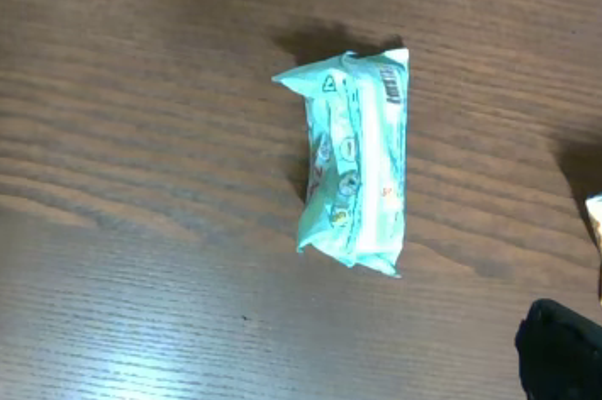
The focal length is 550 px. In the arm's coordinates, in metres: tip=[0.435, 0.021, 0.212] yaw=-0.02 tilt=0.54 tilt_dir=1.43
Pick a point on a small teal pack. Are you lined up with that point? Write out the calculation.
Small teal pack: pixel (351, 87)
Spot straight below the gripper: (216, 229)
Error right in the image: about 0.066 m
Error up in the image: about 0.076 m
Image right, in the arm's axes = (cos(yaw), sin(yaw)) = (cos(-0.02), sin(-0.02)) = (1.000, -0.020)
Image up, in the arm's axes = (-sin(yaw), cos(yaw)) = (0.020, 1.000)
Move = error right * image right + error up * image up = 0.066 * (1.000, -0.020) + 0.076 * (0.020, 1.000) = (0.068, 0.075) m
Target = tip + move = (0.435, 0.021) + (0.068, 0.075) = (0.503, 0.096) m
Length of the move = sqrt(0.068^2 + 0.075^2) = 0.101 m
Lined up (within 0.02 m)? 0.101 >= 0.02, so no
